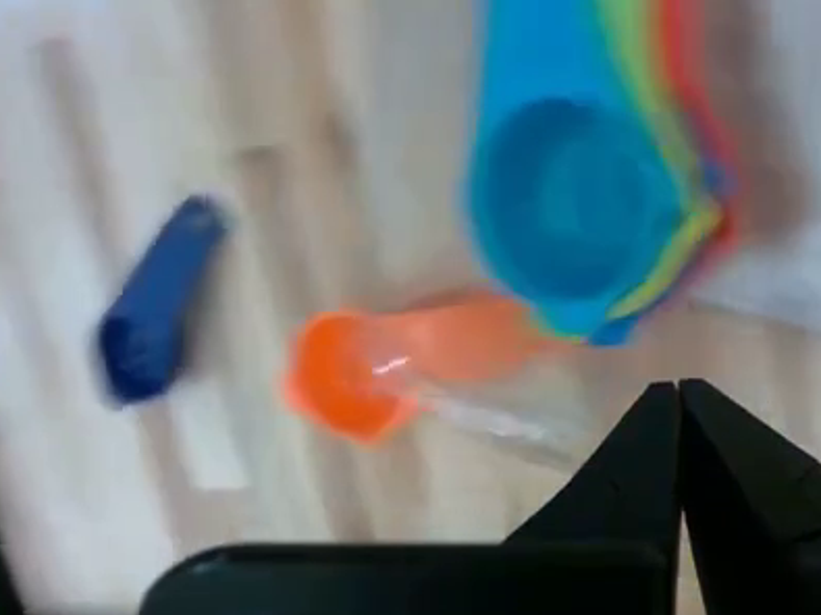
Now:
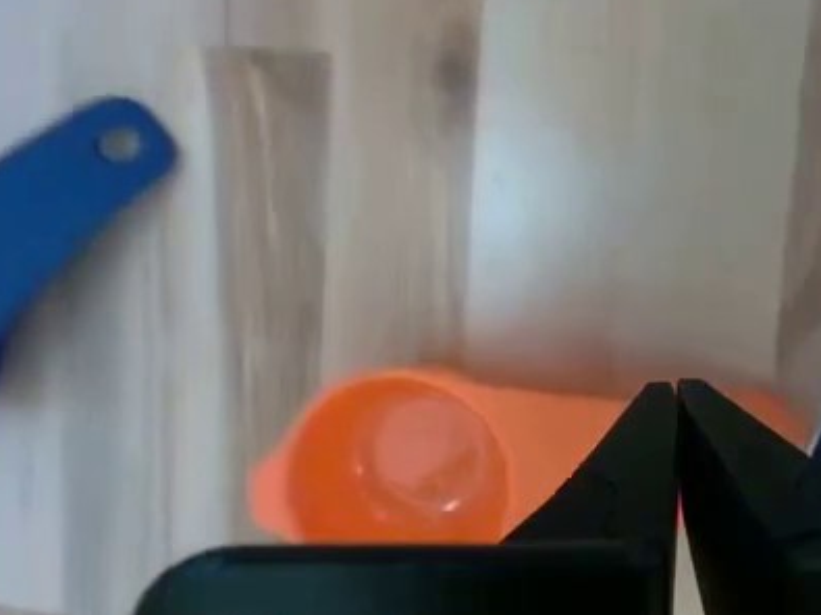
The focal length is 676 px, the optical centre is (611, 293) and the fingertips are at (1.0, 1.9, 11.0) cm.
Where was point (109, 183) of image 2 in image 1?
[196, 245]
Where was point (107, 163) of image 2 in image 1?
[193, 234]
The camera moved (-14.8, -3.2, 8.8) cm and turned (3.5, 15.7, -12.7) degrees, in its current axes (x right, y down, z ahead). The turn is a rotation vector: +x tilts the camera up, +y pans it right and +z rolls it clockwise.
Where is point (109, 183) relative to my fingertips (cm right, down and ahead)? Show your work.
Same point in image 1: (196, 245)
Lens distortion: small
Corrected for the turn = (196, 245) rotated by (-3.5, -15.7, 12.7) degrees = (-90, 144)
Shift in x = -90 − 109 = -199 px
Pixels from centre = -90 − 611 = -701 px
Depth = (focal length × move right − pixels from centre × move ahead) / shift = (676 × (-14.8) − (-701) × 8.8) / (-199) = (-10004.8 − (-6168.8)) / (-199) = -3836 / (-199) = 19.3 cm
Right of the camera ≈ -14.6 cm
Down from the camera ≈ -3.2 cm
Offset = (right, down, depth) − fingertips = (-14.6, -3.2, 19.3) − (1.0, 1.9, 11.0) = (-15.6, -5.1, 8.3) cm
Is that point where the fingertips would close? no
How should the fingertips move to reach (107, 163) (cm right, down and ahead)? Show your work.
Same point in image 1: (193, 234)
Lens distortion: small
Corrected for the turn = (193, 234) rotated by (-3.5, -15.7, 12.7) degrees = (-90, 130)
Shift in x = -90 − 107 = -197 px
Pixels from centre = -90 − 611 = -701 px
Depth = (focal length × move right − pixels from centre × move ahead) / shift = (676 × (-14.8) − (-701) × 8.8) / (-197) = (-10004.8 − (-6168.8)) / (-197) = -3836 / (-197) = 19.5 cm
Right of the camera ≈ -14.8 cm
Down from the camera ≈ -3.8 cm
Offset = (right, down, depth) − fingertips = (-14.8, -3.8, 19.5) − (1.0, 1.9, 11.0) = (-15.8, -5.7, 8.5) cm
Is that point where the fingertips would close? no
